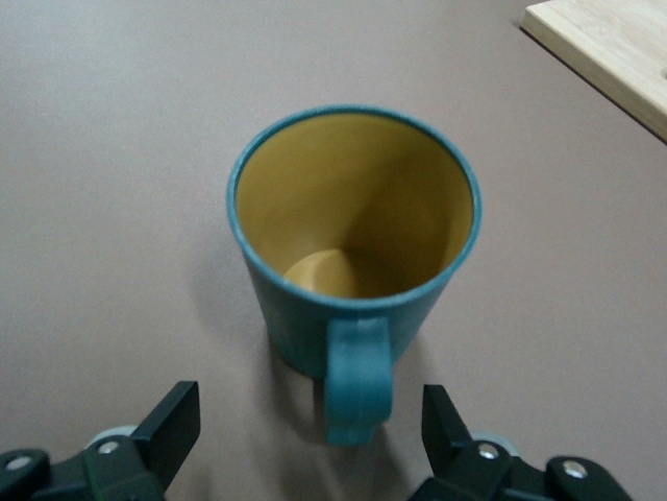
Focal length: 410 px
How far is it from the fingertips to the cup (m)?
0.09m
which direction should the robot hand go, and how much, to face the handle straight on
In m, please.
0.02m to the right; 0.03m up
